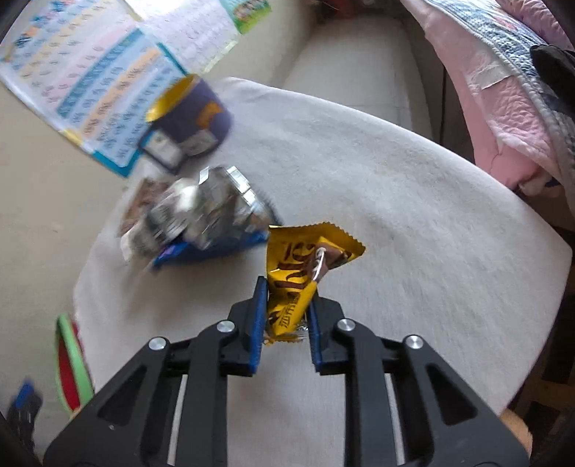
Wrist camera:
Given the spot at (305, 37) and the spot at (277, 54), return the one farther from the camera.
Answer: spot at (305, 37)
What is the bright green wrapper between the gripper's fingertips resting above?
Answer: The wrapper between the fingertips is yellow-gold, not bright green, and it is above a white surface.
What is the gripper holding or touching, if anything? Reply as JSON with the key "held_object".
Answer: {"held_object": "yellow-gold wrapper"}
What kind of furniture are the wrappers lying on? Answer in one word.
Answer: Table
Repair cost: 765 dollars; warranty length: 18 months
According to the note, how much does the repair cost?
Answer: The repair costs 765 dollars.
